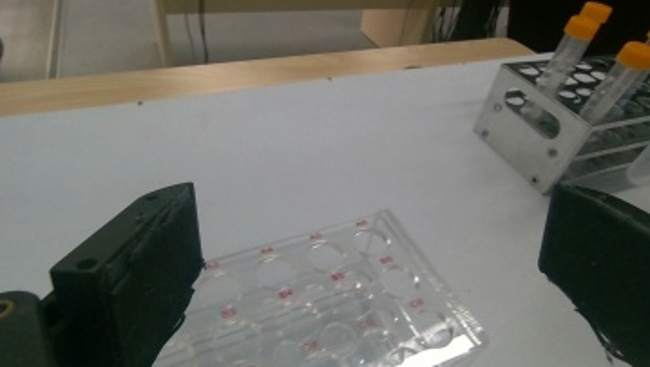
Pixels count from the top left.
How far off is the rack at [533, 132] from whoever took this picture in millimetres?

336 mm

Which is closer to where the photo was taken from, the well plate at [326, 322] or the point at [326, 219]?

The well plate at [326, 322]

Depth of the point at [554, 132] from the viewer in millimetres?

325 mm

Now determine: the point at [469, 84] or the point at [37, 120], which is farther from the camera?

The point at [469, 84]

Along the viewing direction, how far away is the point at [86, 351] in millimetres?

62 mm

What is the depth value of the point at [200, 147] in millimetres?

333 mm

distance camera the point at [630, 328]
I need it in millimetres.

73 mm

